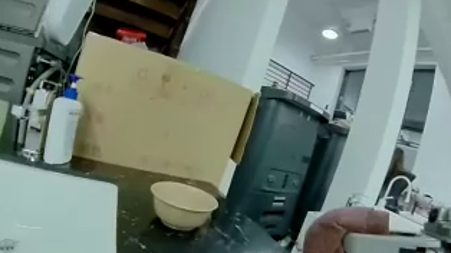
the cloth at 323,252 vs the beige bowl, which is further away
The beige bowl.
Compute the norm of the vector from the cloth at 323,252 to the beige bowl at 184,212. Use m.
Approximately 0.204 m.
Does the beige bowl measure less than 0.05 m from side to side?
No.
